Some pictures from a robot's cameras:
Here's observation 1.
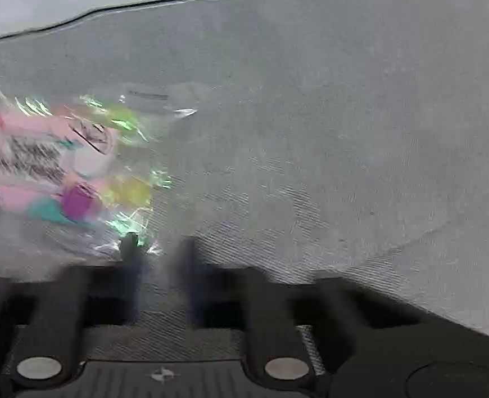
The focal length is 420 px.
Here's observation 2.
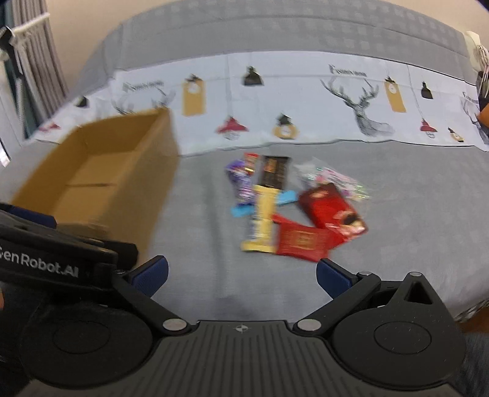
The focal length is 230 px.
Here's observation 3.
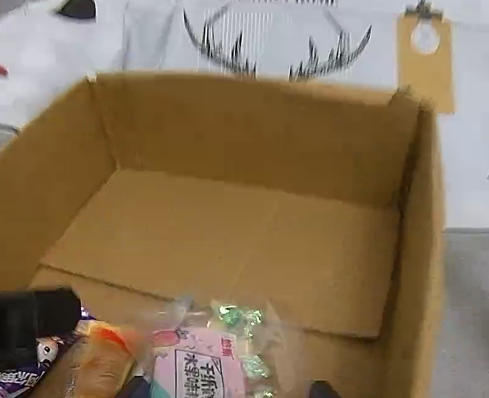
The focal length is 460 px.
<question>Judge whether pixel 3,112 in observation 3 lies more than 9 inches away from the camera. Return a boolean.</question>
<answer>true</answer>
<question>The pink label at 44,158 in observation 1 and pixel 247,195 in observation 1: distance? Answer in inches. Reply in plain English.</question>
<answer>3.4 inches or so.</answer>
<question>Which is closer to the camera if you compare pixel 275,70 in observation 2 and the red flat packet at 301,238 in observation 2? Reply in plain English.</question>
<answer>It's the red flat packet at 301,238 in observation 2.</answer>
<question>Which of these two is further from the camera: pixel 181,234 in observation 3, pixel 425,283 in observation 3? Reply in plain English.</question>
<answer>Pixel 181,234 in observation 3 is deeper.</answer>
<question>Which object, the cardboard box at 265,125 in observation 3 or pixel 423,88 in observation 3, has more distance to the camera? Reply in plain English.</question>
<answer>The farther one is pixel 423,88 in observation 3.</answer>
